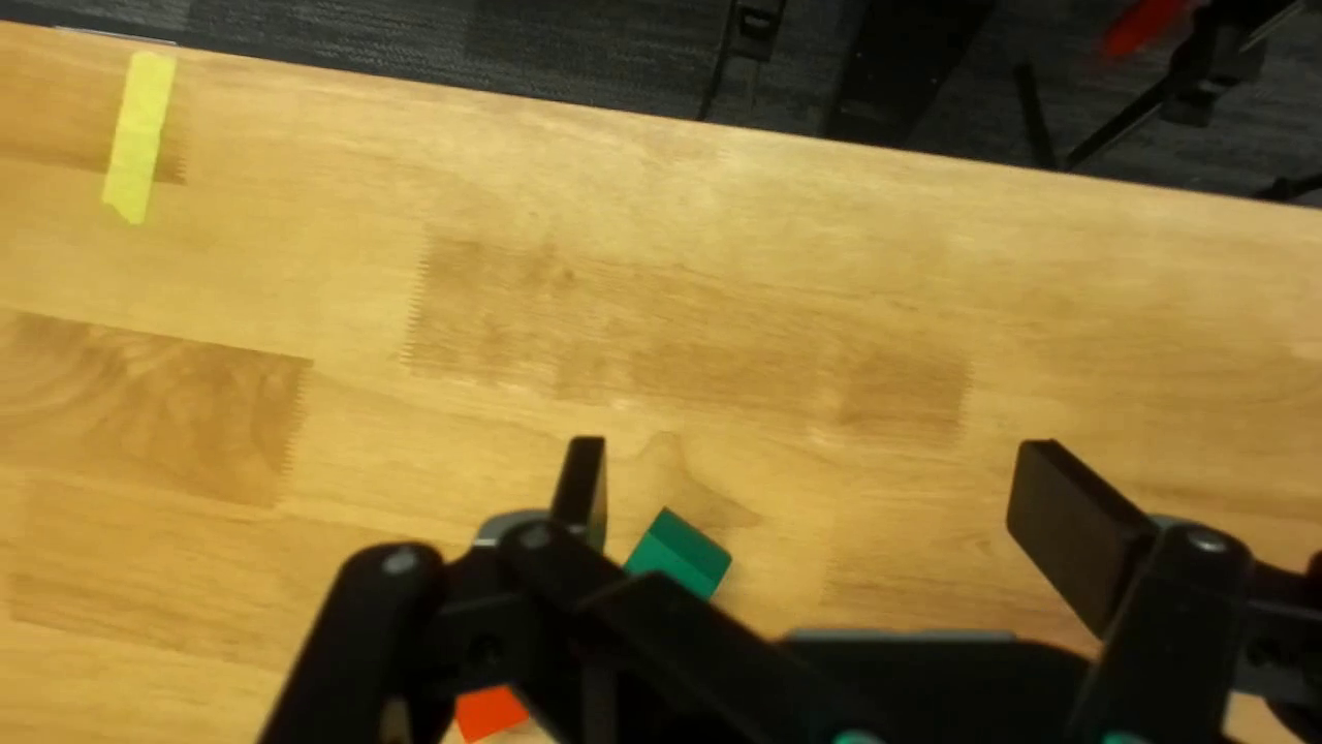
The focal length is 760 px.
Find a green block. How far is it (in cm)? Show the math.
Position in the image: (677, 551)
Edge pixels: (643, 537), (717, 586)
Size in pixels = √((717 - 643)² + (586 - 537)²) = 89 px
True size ≈ 3.8 cm
Depth = focal length × true size / size in pixels = 760 × 3.8 / 89 = 32.4 cm
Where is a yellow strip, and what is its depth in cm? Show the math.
Position in the image: (149, 81)
Edge pixels: (121, 214), (154, 54)
Size in pixels = √((154 - 121)² + (214 - 54)²) = 163 px
True size ≈ 8.5 cm
Depth = focal length × true size / size in pixels = 760 × 8.5 / 163 = 39.6 cm
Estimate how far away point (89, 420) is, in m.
0.384
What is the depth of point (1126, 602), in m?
0.094
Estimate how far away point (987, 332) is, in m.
0.361
